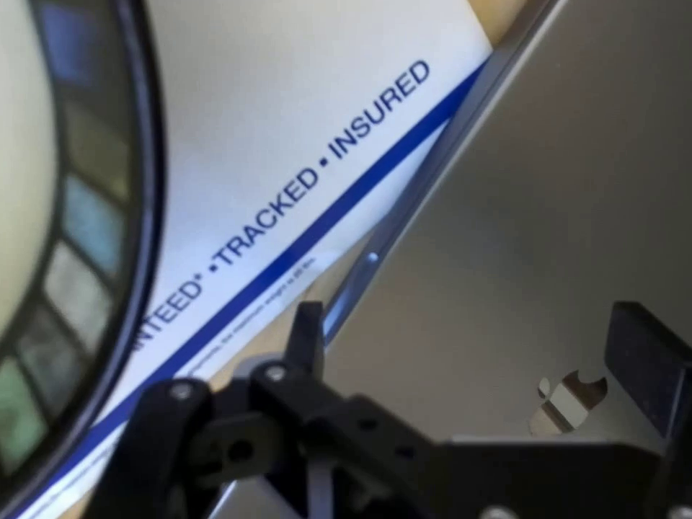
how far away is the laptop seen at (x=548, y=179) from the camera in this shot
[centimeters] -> It's roughly 17.1cm from the lens.
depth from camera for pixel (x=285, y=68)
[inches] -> Close to 5.3in.
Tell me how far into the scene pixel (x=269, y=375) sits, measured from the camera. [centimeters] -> Somewhere near 11.4cm.
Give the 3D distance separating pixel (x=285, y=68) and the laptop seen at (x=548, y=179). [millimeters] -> About 92mm apart.
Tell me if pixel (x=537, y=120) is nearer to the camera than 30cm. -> yes
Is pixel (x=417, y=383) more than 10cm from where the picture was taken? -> yes
